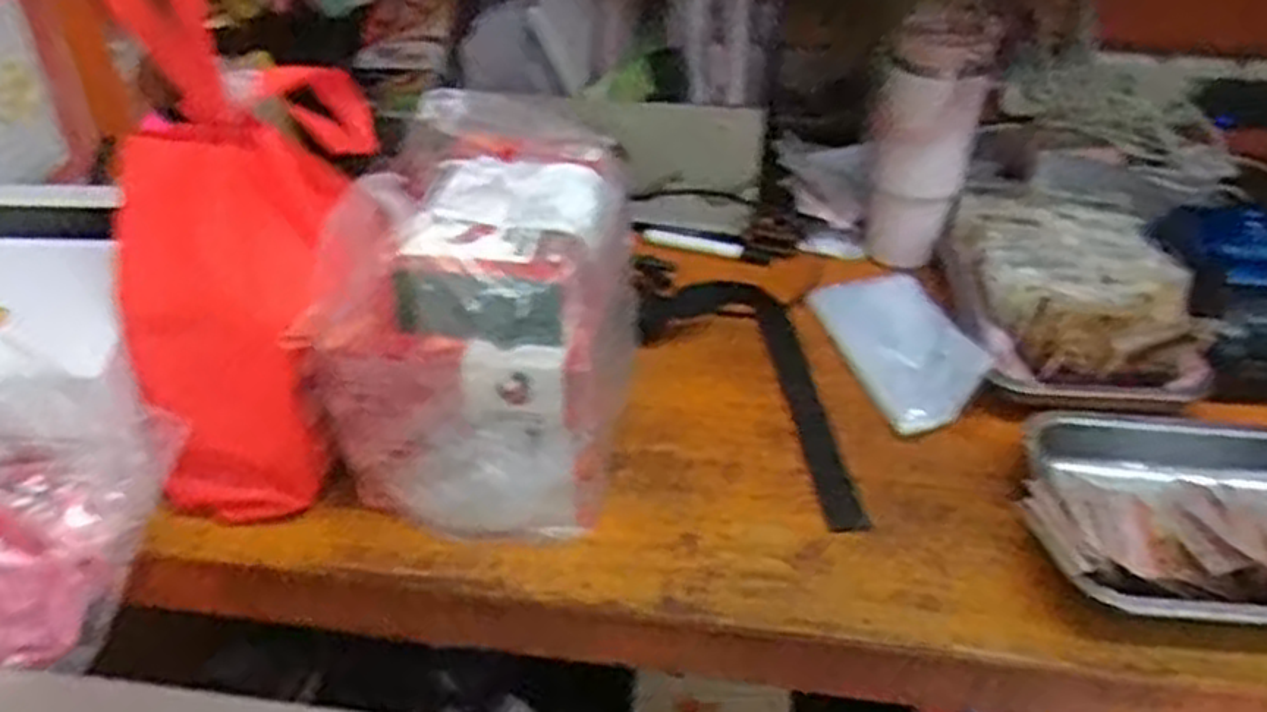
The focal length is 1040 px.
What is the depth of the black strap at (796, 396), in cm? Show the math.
Edge pixels: (643, 294), (870, 524)
Real size: about 27.2 cm
Apparent size = sqrt((870 - 643)^2 + (524 - 294)^2) = 323 px
Distance from the camera = focal length * real size / apparent size = 1040 * 27.2 / 323 = 87.6 cm
